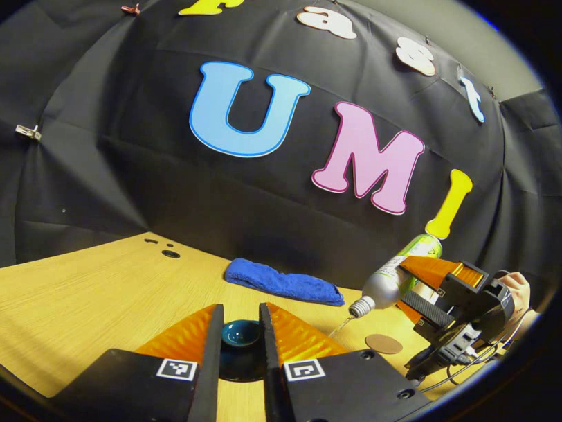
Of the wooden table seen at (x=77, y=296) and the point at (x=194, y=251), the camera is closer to the wooden table seen at (x=77, y=296).
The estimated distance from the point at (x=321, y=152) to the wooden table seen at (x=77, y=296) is 26.6 inches.
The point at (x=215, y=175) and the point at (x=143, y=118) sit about 12.2 inches from each other.
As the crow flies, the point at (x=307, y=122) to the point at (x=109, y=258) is 25.7 inches.
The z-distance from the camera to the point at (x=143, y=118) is 20.0 inches.
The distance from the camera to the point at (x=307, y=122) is 23.5 inches.
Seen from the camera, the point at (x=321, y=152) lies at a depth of 24.2 inches.
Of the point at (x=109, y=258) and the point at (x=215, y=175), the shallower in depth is the point at (x=109, y=258).
